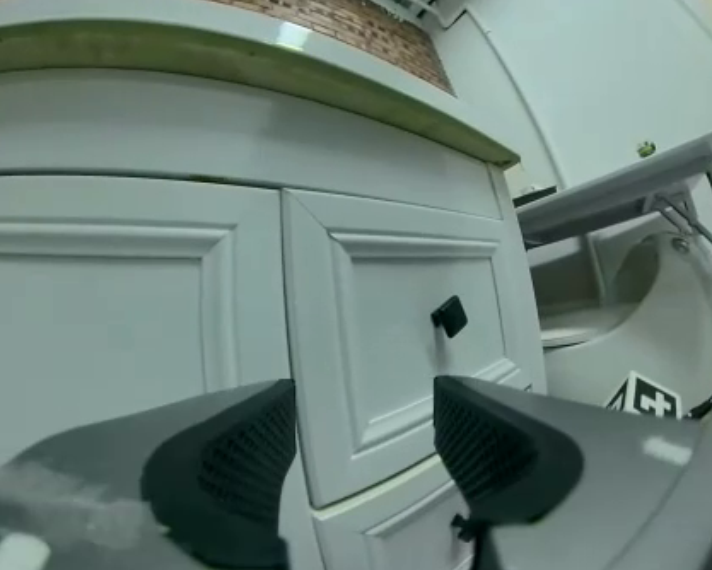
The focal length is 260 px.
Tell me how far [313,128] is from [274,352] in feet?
0.57

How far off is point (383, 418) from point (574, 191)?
1.813ft

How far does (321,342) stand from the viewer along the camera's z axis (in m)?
0.17

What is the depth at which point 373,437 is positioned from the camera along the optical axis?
0.18m

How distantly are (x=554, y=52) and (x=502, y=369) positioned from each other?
1.52 m

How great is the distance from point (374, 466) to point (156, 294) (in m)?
0.18

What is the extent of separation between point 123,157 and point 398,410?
26.0 centimetres

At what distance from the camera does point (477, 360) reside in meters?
0.25

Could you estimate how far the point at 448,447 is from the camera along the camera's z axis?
0.09 metres

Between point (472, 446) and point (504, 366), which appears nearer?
point (472, 446)

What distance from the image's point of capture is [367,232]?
7.57 inches

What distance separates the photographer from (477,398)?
0.246 feet

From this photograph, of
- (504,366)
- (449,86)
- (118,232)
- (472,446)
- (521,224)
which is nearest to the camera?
(472,446)

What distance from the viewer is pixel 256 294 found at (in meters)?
0.15

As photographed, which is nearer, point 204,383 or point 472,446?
point 472,446

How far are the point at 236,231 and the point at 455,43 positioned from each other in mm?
1962

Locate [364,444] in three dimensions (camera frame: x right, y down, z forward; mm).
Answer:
(6, 113, 172)

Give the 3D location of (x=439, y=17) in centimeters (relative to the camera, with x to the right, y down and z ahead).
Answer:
(60.3, -186.2, 119.5)

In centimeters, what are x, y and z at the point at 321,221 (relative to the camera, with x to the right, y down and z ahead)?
(-2.4, -4.4, 17.5)

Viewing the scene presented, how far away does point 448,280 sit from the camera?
0.24 m

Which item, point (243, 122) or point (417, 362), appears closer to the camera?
point (243, 122)

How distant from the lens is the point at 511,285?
0.965ft

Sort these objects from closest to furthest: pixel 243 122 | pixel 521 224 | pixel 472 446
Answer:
pixel 472 446 < pixel 243 122 < pixel 521 224
